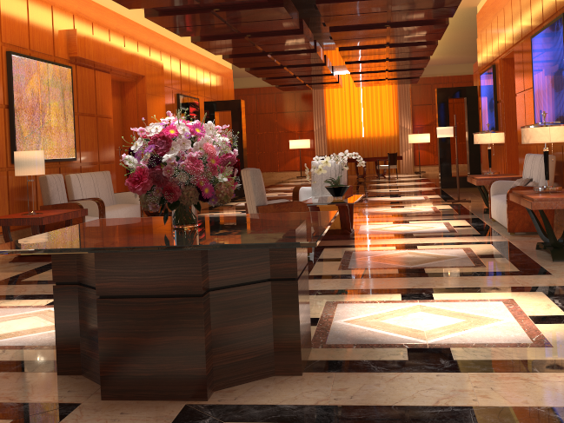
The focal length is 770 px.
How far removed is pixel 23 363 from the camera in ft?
14.5

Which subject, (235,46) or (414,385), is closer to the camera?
(414,385)

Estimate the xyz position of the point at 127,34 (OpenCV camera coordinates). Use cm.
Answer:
(-297, -340, 1449)

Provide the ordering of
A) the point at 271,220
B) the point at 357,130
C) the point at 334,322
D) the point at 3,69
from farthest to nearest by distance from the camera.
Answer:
the point at 357,130 > the point at 3,69 > the point at 334,322 > the point at 271,220

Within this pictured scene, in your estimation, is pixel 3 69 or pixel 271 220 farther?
pixel 3 69

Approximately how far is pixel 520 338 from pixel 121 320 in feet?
7.62

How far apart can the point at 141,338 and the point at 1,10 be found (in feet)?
24.0

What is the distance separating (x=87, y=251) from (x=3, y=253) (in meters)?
0.41

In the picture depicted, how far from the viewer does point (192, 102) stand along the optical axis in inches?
752

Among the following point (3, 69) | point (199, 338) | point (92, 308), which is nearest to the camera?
point (199, 338)

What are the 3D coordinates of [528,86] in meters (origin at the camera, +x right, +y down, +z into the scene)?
(3.67, -1.87, 11.48)

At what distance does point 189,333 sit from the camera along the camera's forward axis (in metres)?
3.62

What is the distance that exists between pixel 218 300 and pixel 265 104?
91.5 ft

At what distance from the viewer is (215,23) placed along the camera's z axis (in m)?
12.5

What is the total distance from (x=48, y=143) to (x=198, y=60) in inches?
393

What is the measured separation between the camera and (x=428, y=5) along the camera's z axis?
1183 centimetres

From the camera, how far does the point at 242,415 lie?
3426mm

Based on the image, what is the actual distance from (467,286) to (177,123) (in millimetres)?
3111

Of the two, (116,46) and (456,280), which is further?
(116,46)

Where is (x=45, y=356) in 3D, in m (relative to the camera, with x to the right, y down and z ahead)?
(-1.39, 0.85, 4.56)

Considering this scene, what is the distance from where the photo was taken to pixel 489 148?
1178cm

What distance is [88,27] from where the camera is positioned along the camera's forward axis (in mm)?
12473

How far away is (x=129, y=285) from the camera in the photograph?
3640mm
